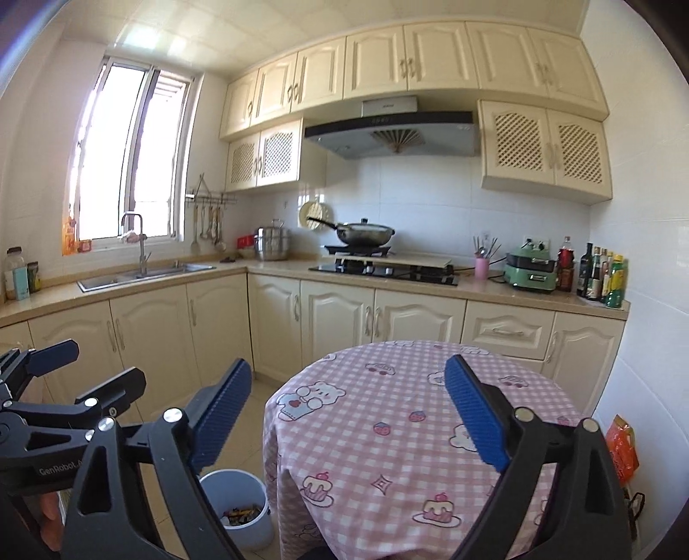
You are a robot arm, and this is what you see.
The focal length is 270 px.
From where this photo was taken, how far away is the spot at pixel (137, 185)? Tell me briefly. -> Maybe 132.2 cm.
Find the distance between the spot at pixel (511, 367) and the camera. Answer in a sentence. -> I'd estimate 53.2 cm.
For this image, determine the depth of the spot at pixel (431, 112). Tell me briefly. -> Depth: 99.8 cm.
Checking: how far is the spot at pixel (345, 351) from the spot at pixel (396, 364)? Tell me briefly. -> Around 13.4 cm, point to point.
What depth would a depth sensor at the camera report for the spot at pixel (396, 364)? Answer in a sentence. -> I'd estimate 58.3 cm.
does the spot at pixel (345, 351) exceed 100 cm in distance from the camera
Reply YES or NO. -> NO
